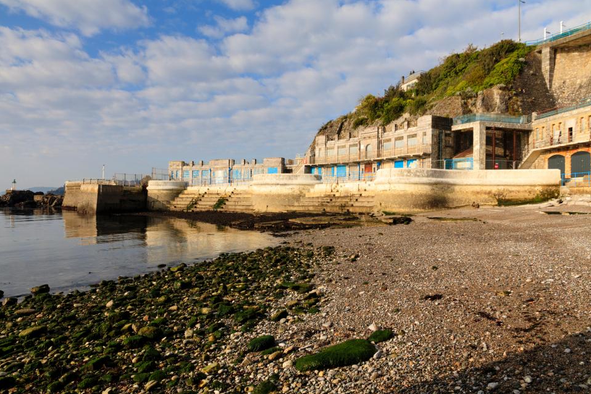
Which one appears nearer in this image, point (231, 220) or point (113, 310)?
point (113, 310)

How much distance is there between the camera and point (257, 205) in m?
33.9

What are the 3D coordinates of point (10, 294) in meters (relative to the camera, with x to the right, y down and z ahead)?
(-7.09, 2.42, 8.45)

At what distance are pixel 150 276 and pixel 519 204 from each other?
2545 centimetres

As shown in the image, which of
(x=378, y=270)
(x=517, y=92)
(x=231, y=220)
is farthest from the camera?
(x=517, y=92)

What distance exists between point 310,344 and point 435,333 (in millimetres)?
1684

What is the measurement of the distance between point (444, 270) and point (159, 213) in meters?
38.2

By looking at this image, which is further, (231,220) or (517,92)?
(517,92)

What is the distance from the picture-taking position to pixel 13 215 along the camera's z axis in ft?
120

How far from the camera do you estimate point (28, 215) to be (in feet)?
125

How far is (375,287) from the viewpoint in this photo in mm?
6948

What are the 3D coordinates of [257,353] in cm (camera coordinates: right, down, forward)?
(-51, 210, 454)

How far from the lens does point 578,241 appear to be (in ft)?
33.5

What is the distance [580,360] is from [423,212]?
74.2ft

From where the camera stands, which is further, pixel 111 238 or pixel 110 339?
pixel 111 238

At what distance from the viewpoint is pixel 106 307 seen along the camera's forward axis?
7053 millimetres

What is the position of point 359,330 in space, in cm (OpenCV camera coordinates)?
(93, 194, 494)

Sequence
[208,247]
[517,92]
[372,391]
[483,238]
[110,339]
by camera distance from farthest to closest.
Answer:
1. [517,92]
2. [208,247]
3. [483,238]
4. [110,339]
5. [372,391]

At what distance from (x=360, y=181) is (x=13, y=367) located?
89.3ft

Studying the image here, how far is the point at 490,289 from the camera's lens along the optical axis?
613 centimetres

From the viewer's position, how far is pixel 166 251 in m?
14.2

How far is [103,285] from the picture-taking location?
887cm

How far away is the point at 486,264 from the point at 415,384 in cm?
575
